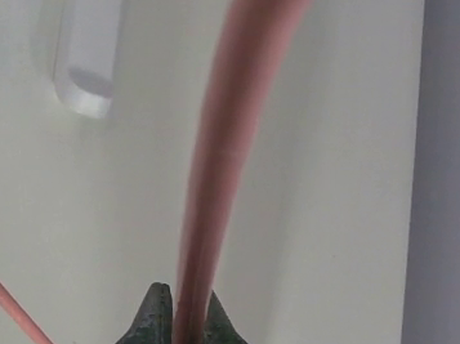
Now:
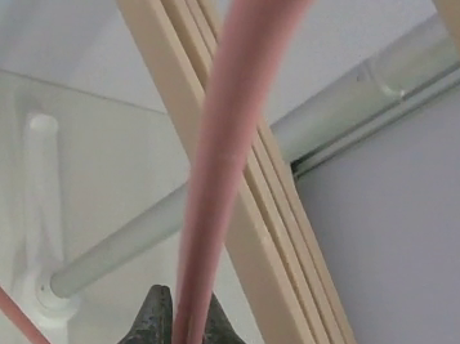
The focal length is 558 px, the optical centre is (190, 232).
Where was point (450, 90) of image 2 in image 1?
out of view
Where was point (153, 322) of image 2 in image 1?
on the gripper
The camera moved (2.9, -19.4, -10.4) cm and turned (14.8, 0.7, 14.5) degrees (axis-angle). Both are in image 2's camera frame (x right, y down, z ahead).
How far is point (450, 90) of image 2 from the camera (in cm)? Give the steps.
Same point in image 1: out of view, so can't triangulate
Depth by eye: about 68.3 cm
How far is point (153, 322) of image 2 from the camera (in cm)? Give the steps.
Same point in image 1: it moves with the camera, so can't triangulate
Depth by eye: about 11.1 cm
